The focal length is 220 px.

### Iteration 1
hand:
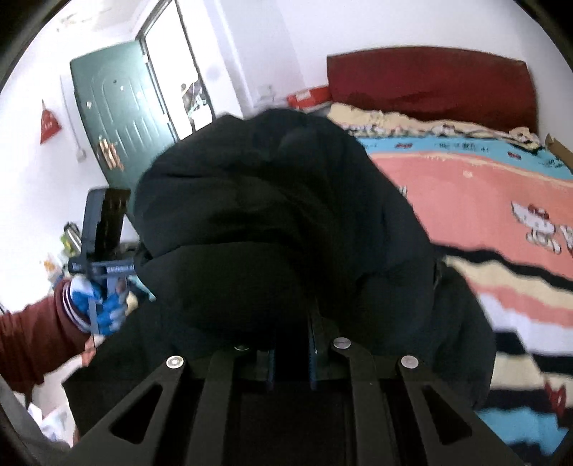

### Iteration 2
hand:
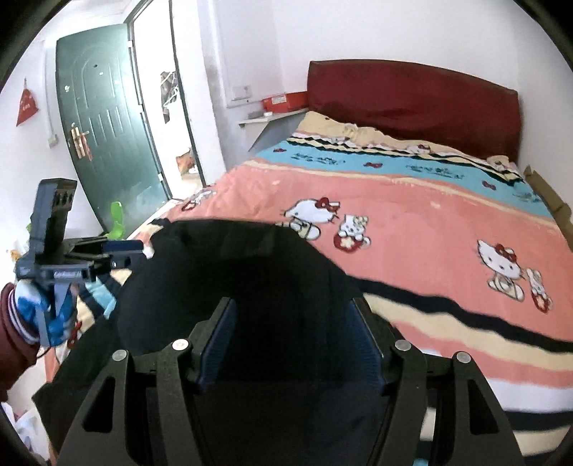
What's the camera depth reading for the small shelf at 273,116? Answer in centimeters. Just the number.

117.8

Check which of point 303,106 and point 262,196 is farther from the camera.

point 303,106

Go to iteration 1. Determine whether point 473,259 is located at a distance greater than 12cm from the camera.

Yep

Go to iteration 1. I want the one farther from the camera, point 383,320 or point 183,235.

point 383,320

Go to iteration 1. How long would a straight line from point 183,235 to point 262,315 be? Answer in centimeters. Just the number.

5.5

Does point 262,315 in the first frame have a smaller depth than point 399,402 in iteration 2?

Nope

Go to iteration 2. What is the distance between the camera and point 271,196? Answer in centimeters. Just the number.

67.2

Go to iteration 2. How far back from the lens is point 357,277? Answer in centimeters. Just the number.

41.0

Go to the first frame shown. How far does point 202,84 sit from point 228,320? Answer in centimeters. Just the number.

159.7

